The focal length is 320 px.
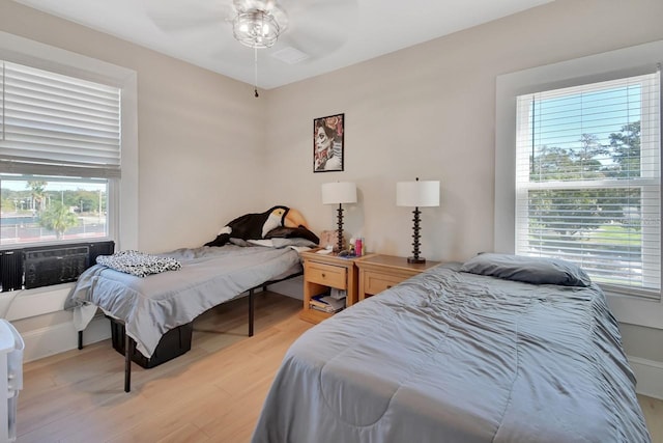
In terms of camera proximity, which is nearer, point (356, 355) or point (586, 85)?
point (356, 355)

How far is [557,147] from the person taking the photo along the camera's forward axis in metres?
2.28

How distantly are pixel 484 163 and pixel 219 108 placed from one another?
9.25 feet

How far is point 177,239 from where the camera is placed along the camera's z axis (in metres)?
3.28

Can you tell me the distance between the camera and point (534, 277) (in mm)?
1898

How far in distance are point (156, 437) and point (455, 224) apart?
8.14 ft

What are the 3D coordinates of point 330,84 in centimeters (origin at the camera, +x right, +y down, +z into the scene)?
(-1, -150, 350)

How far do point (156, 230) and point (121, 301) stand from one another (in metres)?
1.18

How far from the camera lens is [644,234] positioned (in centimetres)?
202

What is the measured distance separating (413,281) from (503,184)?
1.18 meters

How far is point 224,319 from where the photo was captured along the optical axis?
10.5 feet

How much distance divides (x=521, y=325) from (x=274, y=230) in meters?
2.70

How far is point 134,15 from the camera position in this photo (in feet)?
7.98

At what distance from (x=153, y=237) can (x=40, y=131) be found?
1166mm

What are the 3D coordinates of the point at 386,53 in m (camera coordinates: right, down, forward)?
(0.53, -1.61, 3.06)

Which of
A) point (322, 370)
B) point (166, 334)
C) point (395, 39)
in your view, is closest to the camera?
point (322, 370)

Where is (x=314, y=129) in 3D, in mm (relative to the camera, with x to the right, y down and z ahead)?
(-196, -1059, 3662)

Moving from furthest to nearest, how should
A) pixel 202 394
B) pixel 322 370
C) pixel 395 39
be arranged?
pixel 395 39
pixel 202 394
pixel 322 370

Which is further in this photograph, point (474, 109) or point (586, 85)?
point (474, 109)

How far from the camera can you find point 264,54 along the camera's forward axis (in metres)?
3.07

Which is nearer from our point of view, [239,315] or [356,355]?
[356,355]

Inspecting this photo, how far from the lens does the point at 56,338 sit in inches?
96.8

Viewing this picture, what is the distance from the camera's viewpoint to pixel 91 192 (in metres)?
2.71
